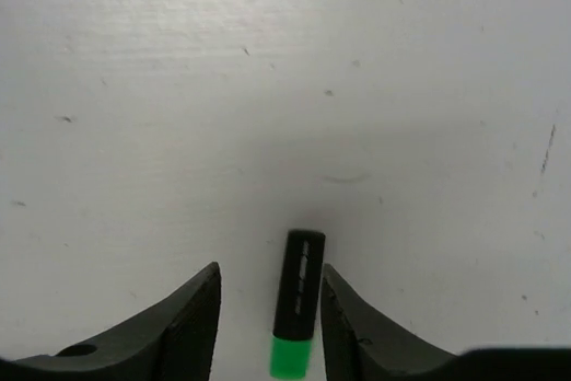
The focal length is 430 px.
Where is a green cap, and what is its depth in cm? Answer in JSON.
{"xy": [291, 355], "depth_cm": 28.6}
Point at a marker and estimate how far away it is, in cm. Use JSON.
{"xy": [299, 292], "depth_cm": 27.2}
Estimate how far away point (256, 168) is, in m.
0.259
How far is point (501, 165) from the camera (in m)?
0.266
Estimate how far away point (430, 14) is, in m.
0.235
